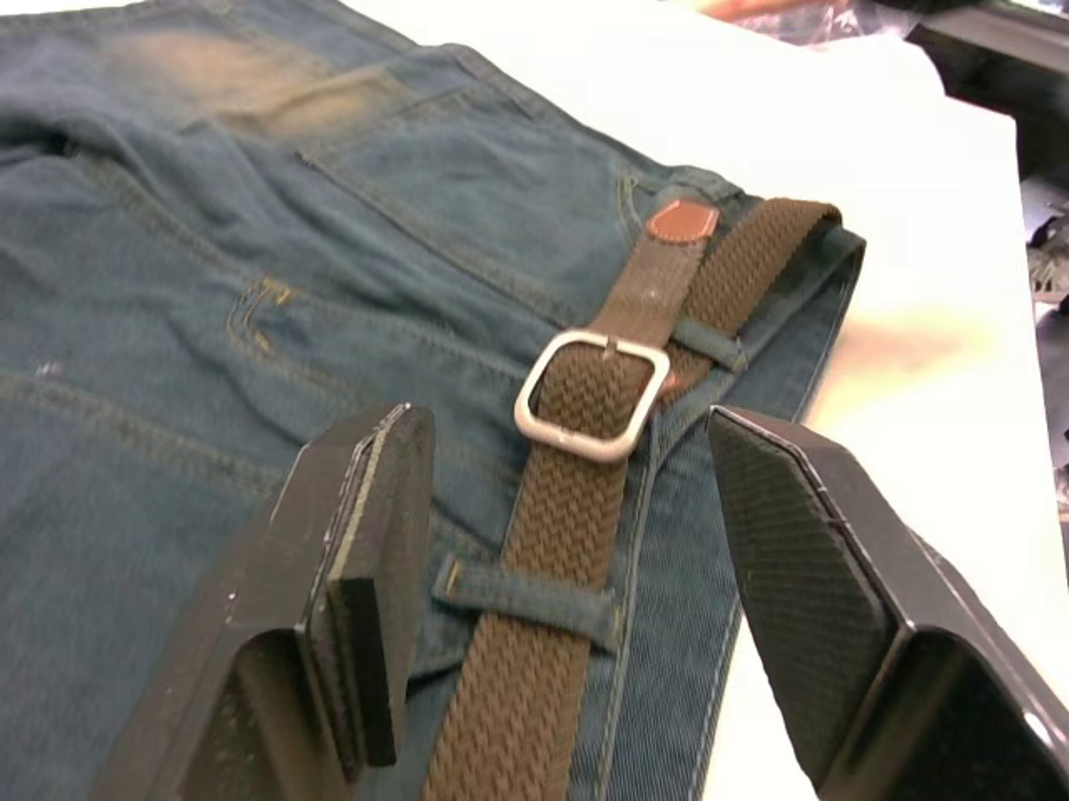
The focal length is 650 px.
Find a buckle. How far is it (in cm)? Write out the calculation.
Position in the image: (595, 449)
Edge pixels: (531, 372), (648, 412)
Size in pixels = sqrt((648 - 531)**2 + (412 - 372)**2) = 124 px
Real size ~ 4.2 cm
Distance = focal length * real size / size in pixels = 650 * 4.2 / 124 = 22.0 cm
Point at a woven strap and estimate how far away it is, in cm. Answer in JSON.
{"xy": [506, 738], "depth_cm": 15.3}
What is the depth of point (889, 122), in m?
0.515
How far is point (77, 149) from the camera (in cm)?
28.9
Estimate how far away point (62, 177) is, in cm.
28.0
